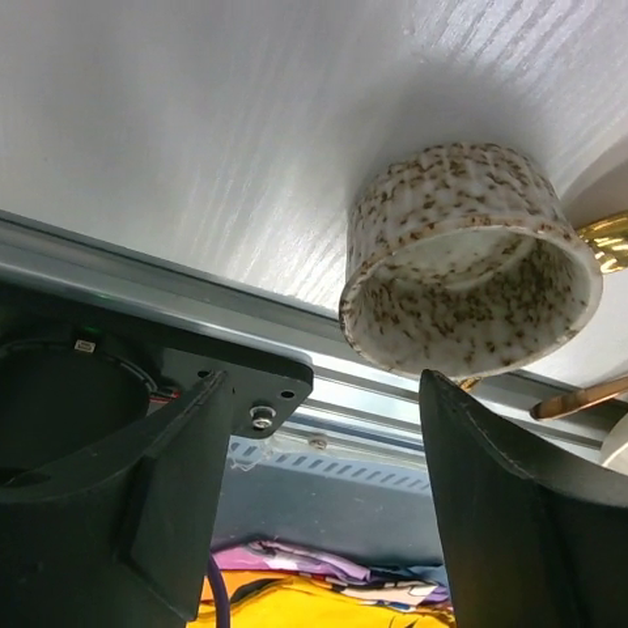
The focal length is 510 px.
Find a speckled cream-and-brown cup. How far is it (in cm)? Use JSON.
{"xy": [472, 280], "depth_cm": 18.2}
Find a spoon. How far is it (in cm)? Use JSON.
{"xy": [626, 238], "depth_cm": 15.8}
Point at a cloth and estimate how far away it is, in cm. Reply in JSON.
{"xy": [297, 602], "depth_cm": 55.0}
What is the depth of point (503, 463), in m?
0.079
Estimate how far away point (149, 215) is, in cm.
16.9
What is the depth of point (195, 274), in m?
0.193
